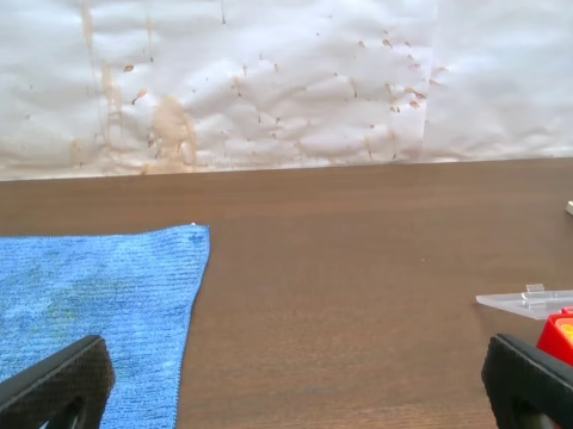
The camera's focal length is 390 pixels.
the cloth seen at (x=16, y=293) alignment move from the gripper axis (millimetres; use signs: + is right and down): -274, 156
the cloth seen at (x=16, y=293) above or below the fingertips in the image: above
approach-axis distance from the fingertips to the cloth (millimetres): 206
